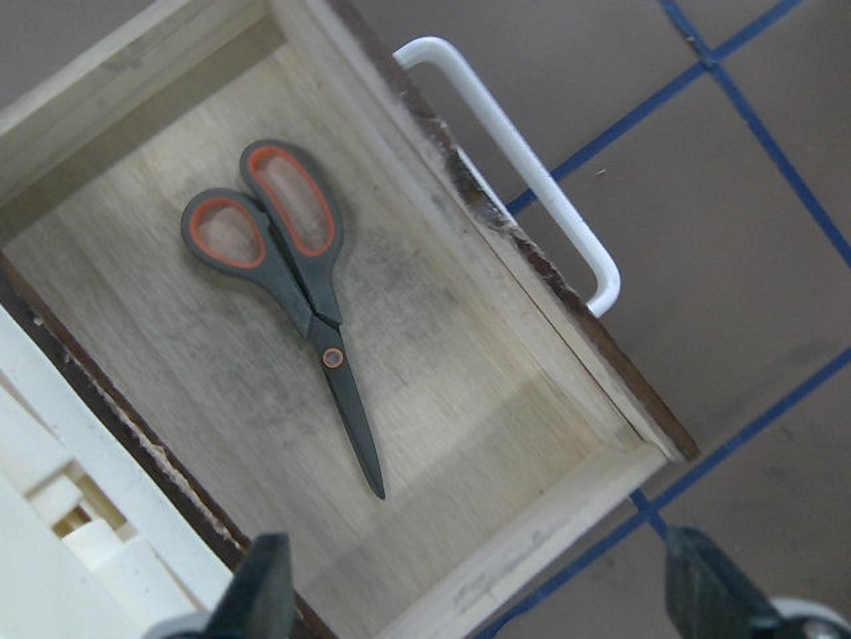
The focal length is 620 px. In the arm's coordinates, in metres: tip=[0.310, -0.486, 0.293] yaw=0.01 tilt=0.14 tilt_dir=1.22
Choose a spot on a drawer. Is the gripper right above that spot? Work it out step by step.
Drawer: pixel (532, 266)
Going straight down, the gripper lands at: (438, 435)
Offset right in the image: about 0.041 m
Offset up in the image: about 0.085 m
Image right, in the arm's axes = (cos(yaw), sin(yaw)) = (cos(0.01), sin(0.01)) = (1.000, 0.010)
Image up, in the arm's axes = (-sin(yaw), cos(yaw)) = (-0.010, 1.000)
Move = offset right * image right + offset up * image up = 0.041 * (1.000, 0.010) + 0.085 * (-0.010, 1.000) = (0.040, 0.085) m
Goal = tip + move = (0.310, -0.486) + (0.040, 0.085) = (0.350, -0.401) m
Distance to move = sqrt(0.040^2 + 0.085^2) = 0.094 m
Lined up (within 0.02 m)? 0.094 >= 0.02, so no
